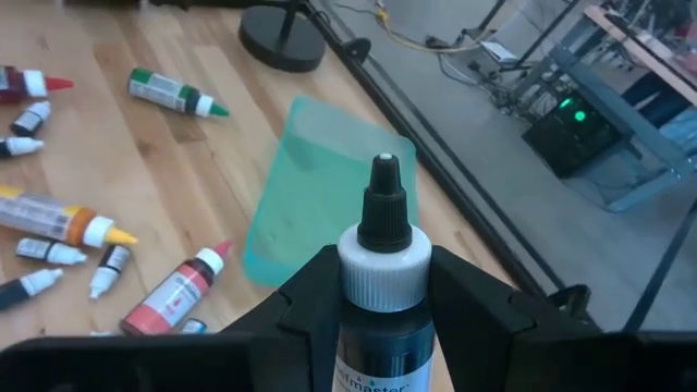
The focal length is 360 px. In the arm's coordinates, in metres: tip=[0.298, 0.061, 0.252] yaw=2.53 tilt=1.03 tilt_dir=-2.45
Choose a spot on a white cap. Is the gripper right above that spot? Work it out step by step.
White cap: pixel (382, 261)
Going straight down, the gripper lands at: (383, 258)
Gap right in the picture ≈ -0.008 m
Gap up in the picture ≈ -0.008 m
Picture right, in the arm's axes = (cos(yaw), sin(yaw)) = (cos(2.53), sin(2.53)) = (-0.819, 0.574)
Picture up, in the arm's axes = (-sin(yaw), cos(yaw)) = (-0.574, -0.819)
Move = gap right * picture right + gap up * picture up = -0.008 * (-0.819, 0.574) + (-0.008) * (-0.574, -0.819) = (0.011, 0.002) m
New position = tip + move = (0.298, 0.061) + (0.011, 0.002) = (0.309, 0.063) m
Distance to move = sqrt(0.011^2 + 0.002^2) = 0.011 m
Lined up (within 0.02 m)? 0.011 < 0.02, so yes
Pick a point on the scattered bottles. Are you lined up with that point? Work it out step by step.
Scattered bottles: pixel (64, 218)
Going straight down, the gripper lands at: (383, 258)
Gap right in the picture ≈ -0.172 m
Gap up in the picture ≈ 0.114 m
Picture right, in the arm's axes = (cos(yaw), sin(yaw)) = (cos(2.53), sin(2.53)) = (-0.819, 0.574)
Picture up, in the arm's axes = (-sin(yaw), cos(yaw)) = (-0.574, -0.819)
Move = gap right * picture right + gap up * picture up = -0.172 * (-0.819, 0.574) + 0.114 * (-0.574, -0.819) = (0.075, -0.192) m
New position = tip + move = (0.298, 0.061) + (0.075, -0.192) = (0.373, -0.131) m
Distance to move = sqrt(0.075^2 + (-0.192)^2) = 0.206 m
Lined up (within 0.02 m)? 0.206 >= 0.02, so no
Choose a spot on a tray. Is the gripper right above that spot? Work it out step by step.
Tray: pixel (326, 185)
Going straight down, the gripper lands at: (383, 258)
Gap right in the picture ≈ 0.080 m, after correcting for the viewing angle (in raw pixels, the point is left of the landing spot)
Gap up in the picture ≈ 0.253 m
Picture right, in the arm's axes = (cos(yaw), sin(yaw)) = (cos(2.53), sin(2.53)) = (-0.819, 0.574)
Picture up, in the arm's axes = (-sin(yaw), cos(yaw)) = (-0.574, -0.819)
Move = gap right * picture right + gap up * picture up = 0.080 * (-0.819, 0.574) + 0.253 * (-0.574, -0.819) = (-0.211, -0.161) m
New position = tip + move = (0.298, 0.061) + (-0.211, -0.161) = (0.087, -0.100) m
Distance to move = sqrt((-0.211)^2 + (-0.161)^2) = 0.265 m
Lined up (within 0.02 m)? 0.265 >= 0.02, so no
